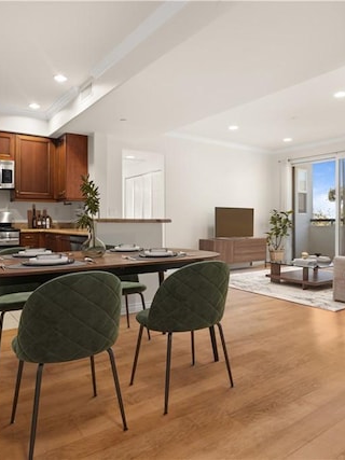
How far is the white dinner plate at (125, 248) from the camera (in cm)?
261.1
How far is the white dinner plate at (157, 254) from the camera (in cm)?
231.3
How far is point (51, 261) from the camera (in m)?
1.890
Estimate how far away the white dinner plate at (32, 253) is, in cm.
224.8
